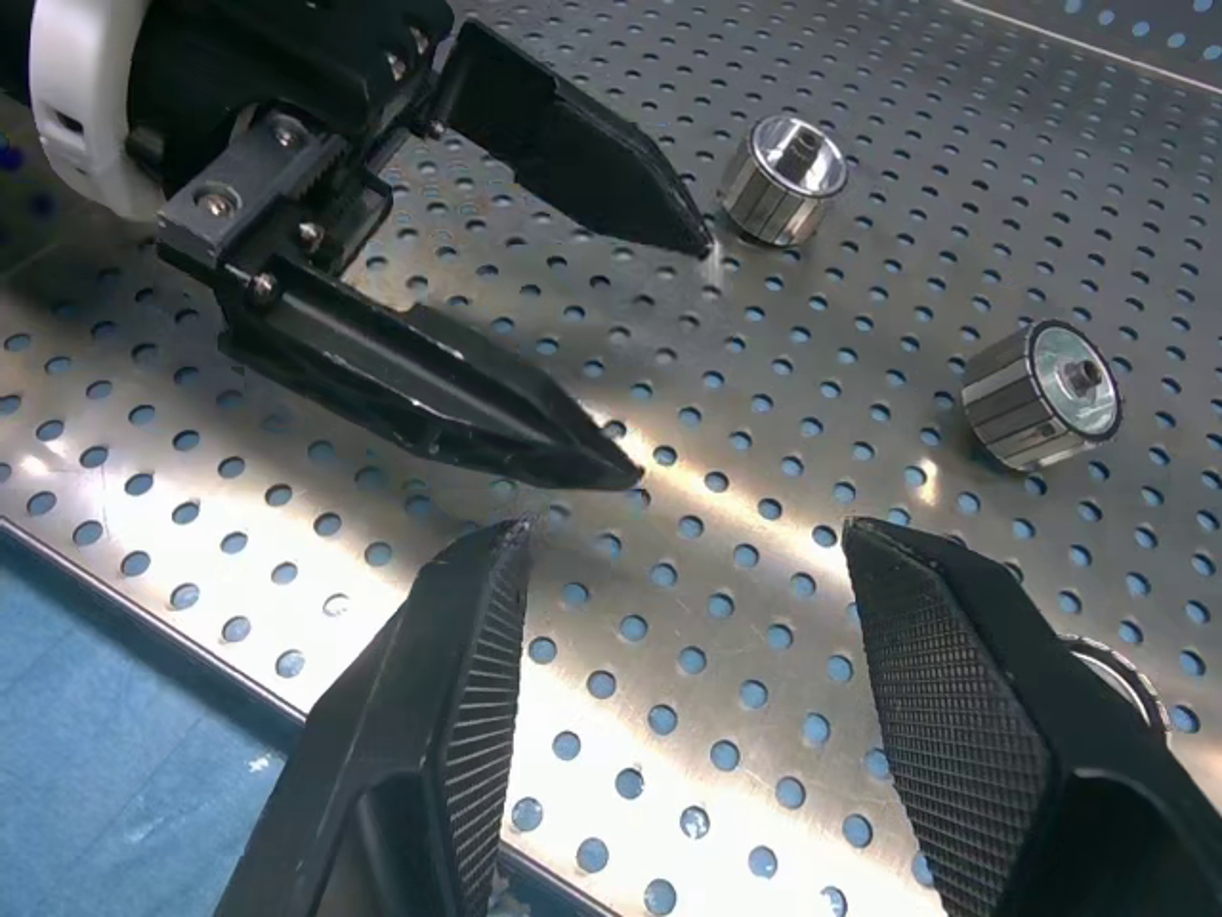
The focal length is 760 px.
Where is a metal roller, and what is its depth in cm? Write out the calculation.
Location: (1041, 396)
Edge pixels: (975, 429), (1106, 363)
Span in pixels = sqrt((1106 - 975)^2 + (429 - 363)^2) = 147 px
Physical span ≈ 4.4 cm
Distance = focal length * physical span / span in pixels = 760 * 4.4 / 147 = 22.7 cm
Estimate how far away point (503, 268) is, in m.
0.246
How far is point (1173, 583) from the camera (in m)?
0.223
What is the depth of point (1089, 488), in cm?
23.5
